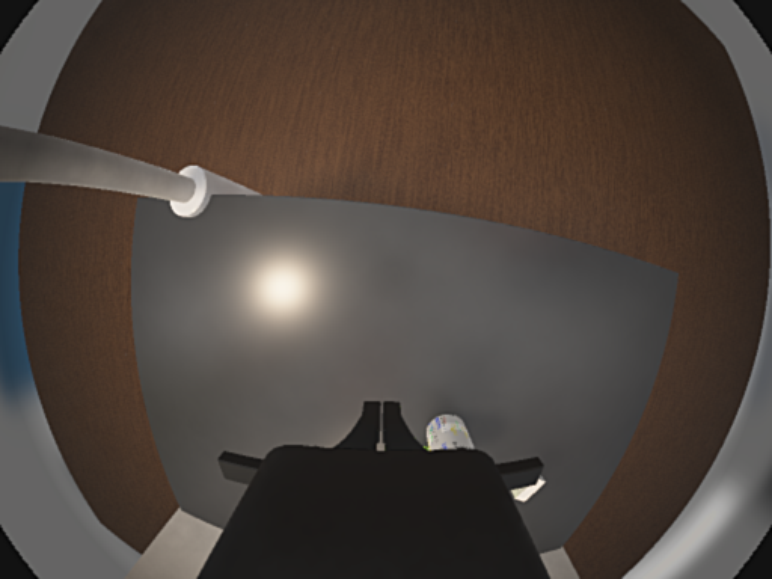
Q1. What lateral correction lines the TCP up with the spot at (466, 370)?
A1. Right 12.8 cm.

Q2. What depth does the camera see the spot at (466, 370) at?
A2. 41.8 cm.

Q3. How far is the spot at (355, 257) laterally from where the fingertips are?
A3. Left 4.4 cm.

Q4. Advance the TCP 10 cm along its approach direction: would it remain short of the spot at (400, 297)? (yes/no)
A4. Yes.

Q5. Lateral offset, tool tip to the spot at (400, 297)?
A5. Right 2.1 cm.

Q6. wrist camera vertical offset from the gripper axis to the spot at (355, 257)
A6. Up 6.7 cm.

